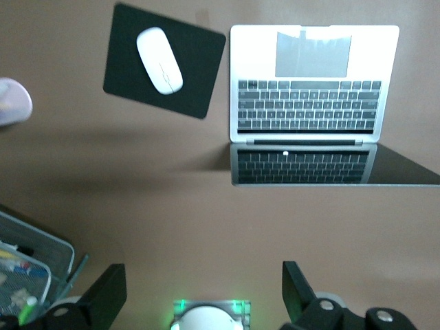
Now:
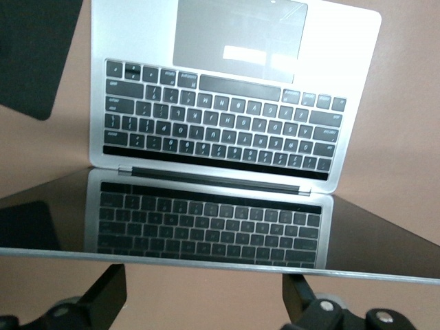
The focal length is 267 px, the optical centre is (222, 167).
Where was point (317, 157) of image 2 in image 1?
[365, 120]
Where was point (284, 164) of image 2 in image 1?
[344, 127]
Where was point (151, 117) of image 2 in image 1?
[264, 109]
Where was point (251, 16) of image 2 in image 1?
[318, 42]
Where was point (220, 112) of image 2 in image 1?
[303, 101]
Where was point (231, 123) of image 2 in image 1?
[310, 106]
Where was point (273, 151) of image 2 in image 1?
[337, 120]
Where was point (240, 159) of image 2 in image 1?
[317, 127]
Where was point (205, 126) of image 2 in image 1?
[295, 110]
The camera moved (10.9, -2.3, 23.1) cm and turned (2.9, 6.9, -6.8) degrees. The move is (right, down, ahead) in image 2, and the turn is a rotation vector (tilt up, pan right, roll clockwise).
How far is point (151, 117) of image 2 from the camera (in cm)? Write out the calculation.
In image 1: (264, 109)
Lens distortion: small
With the camera's turn undone = (264, 109) rotated by (-2.9, -6.9, 6.8) degrees = (237, 127)
Disparity in x = 237 − 151 = 86 px
Pixels from centre = 237 − 222 = 15 px
Depth = (focal length × move right − pixels from centre × move ahead) ÷ disparity = (267 × 10.9 − 15 × 23.1) ÷ 86 = (2910.3 − 346.5) ÷ 86 = 2563.8 ÷ 86 = 29.8 cm
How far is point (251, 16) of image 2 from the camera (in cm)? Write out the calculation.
In image 1: (318, 42)
Lens distortion: small
With the camera's turn undone = (318, 42) rotated by (-2.9, -6.9, 6.8) degrees = (294, 72)
Disparity in y = 72 − 16 = 56 px
Pixels from centre = 72 − 167 = -95 px
Depth = (focal length × move down − pixels from centre × move ahead) ÷ disparity = (267 × (-2.3) − (-95) × 23.1) ÷ 56 = (-614.1 − (-2194.5)) ÷ 56 = 1580.4 ÷ 56 = 28.2 cm
